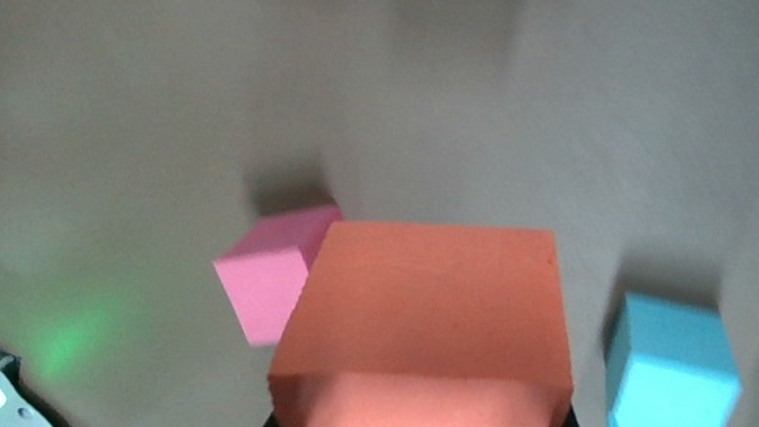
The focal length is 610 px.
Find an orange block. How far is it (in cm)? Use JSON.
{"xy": [421, 377], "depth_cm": 11.7}
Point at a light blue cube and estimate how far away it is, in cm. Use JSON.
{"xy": [675, 388], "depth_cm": 32.3}
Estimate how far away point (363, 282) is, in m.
0.143
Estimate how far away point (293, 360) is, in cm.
12.1
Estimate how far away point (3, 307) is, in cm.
49.0
